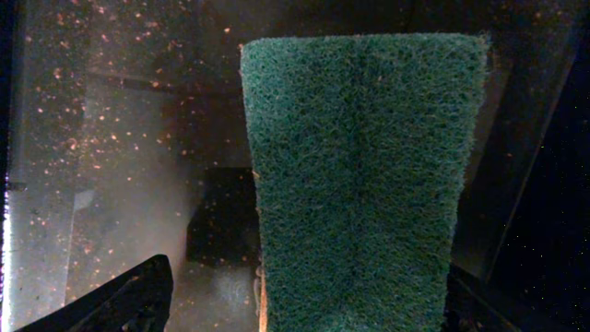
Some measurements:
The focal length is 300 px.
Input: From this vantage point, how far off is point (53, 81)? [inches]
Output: Approx. 3.8 in
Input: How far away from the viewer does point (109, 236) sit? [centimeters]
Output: Approx. 10.7 cm
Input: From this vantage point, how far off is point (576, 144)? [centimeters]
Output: Approx. 8.9 cm
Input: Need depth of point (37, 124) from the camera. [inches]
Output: Approx. 3.9 in
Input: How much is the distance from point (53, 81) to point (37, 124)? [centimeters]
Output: Approx. 1.6 cm
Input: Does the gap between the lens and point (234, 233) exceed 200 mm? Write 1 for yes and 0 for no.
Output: 0
